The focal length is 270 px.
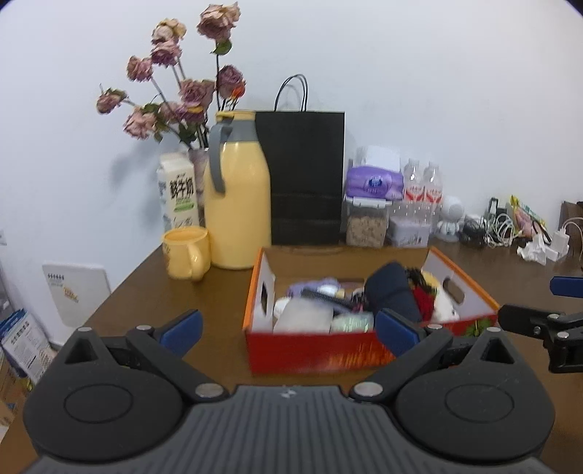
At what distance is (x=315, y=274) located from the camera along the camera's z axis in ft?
1.606

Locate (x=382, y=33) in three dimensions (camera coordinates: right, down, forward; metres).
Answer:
(0.266, -0.600, 0.572)

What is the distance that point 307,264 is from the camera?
482 mm

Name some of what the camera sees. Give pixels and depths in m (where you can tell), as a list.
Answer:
- yellow jug [237, 197]: 0.497 m
- black paper bag [306, 175]: 0.626 m
- purple pouch [321, 284]
- folded dark blue umbrella [394, 292]: 0.332 m
- yellow mug [186, 252]: 0.478 m
- milk carton [179, 193]: 0.575 m

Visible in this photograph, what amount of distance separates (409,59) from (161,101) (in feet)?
2.383

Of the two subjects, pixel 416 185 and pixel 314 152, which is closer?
pixel 314 152

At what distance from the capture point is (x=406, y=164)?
707 mm

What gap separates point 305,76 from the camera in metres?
0.634

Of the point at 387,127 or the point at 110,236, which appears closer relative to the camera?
the point at 387,127

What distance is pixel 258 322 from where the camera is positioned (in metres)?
0.309

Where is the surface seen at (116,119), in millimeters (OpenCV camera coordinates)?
(-547, -392, 664)

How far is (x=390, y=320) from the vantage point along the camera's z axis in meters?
0.122

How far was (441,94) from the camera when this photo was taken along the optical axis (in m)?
0.629

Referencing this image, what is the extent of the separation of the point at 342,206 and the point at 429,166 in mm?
303

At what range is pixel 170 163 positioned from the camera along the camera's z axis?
555 millimetres

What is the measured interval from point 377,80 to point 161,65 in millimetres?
553

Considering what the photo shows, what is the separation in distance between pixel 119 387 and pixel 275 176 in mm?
614

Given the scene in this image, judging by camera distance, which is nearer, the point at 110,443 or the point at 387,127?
the point at 110,443
